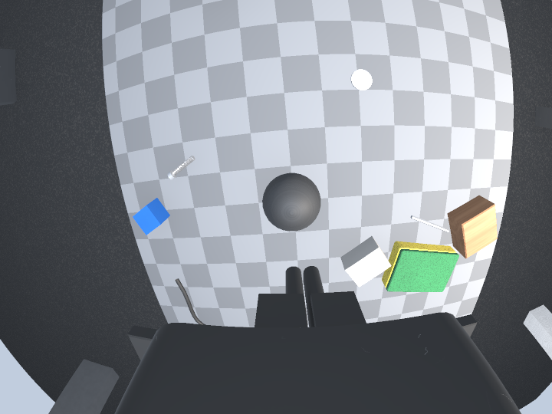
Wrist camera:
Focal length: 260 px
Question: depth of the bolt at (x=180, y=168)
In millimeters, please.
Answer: Roughly 265 mm.

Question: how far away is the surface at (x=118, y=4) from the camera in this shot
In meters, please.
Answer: Looks like 0.202 m.

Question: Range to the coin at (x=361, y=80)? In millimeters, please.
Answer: 229 mm, roughly.

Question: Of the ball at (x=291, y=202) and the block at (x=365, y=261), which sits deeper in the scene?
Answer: Farther: the block

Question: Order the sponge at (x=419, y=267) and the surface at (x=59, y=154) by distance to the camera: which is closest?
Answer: Looks like the sponge at (x=419, y=267).

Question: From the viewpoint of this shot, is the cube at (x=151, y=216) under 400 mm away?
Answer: yes

